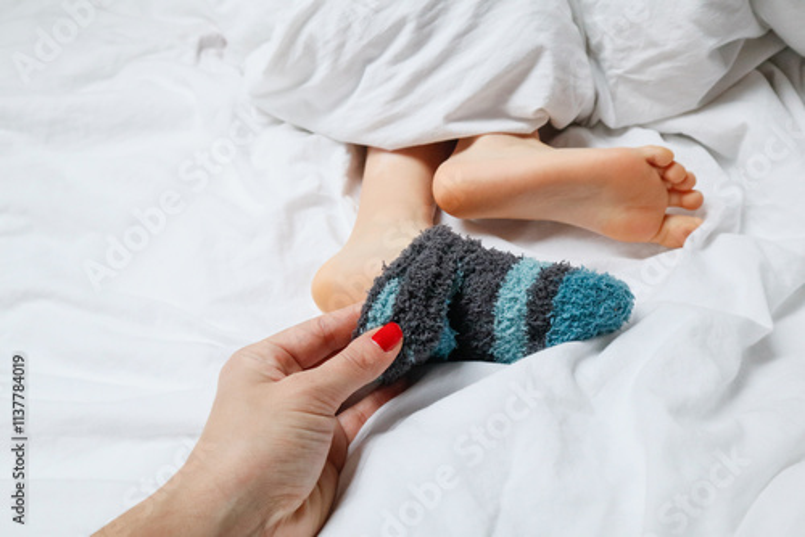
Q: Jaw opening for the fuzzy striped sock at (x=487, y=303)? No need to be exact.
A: 7 cm
